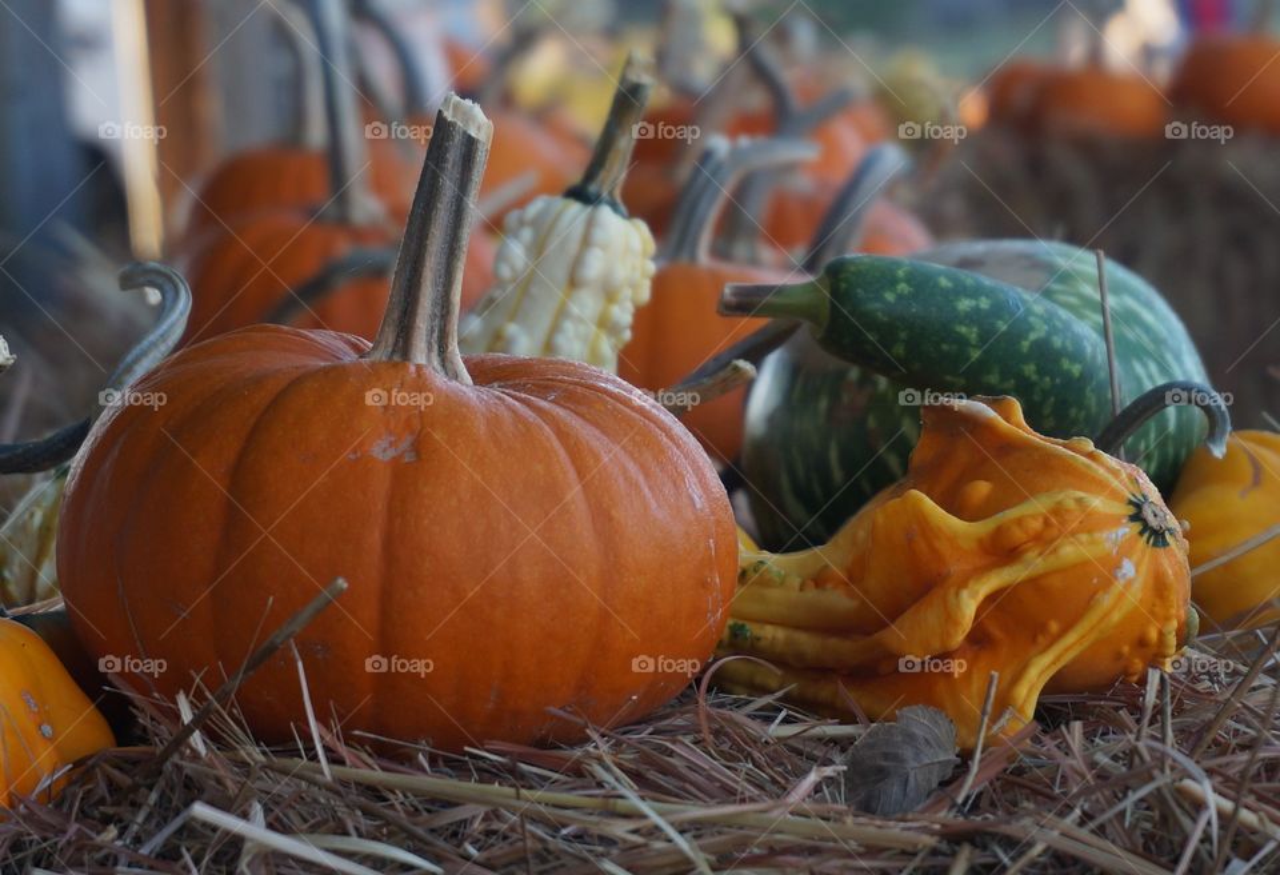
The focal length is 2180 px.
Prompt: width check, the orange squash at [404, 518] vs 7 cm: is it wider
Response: Yes

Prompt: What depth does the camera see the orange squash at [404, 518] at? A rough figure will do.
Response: I'd estimate 54 cm.

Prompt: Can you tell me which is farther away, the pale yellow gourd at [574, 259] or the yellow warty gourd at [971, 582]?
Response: The pale yellow gourd is more distant.

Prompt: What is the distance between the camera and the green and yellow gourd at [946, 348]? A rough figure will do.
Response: The camera is 64 cm from the green and yellow gourd at [946, 348].

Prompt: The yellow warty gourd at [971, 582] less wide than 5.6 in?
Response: Yes

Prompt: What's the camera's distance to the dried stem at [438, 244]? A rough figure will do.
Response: 56 cm or so.

